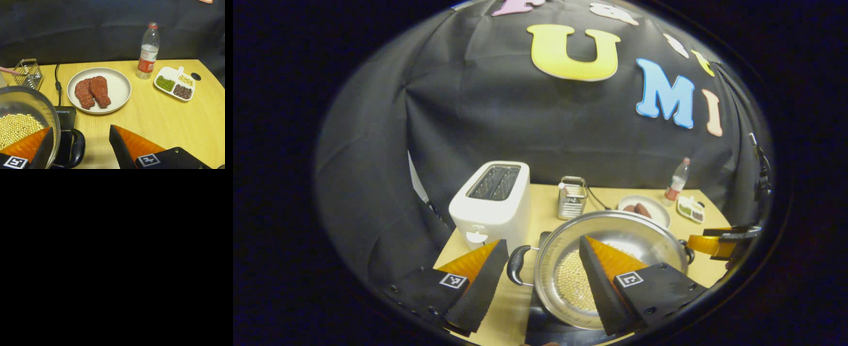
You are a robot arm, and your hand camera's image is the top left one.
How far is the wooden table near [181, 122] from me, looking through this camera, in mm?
332 millimeters
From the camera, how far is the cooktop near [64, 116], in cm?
26.5 centimeters
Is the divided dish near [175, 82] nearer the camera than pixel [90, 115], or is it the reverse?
pixel [90, 115]
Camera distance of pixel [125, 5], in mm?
400 millimeters
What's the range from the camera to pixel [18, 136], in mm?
158 millimeters
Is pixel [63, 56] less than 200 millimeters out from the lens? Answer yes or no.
no
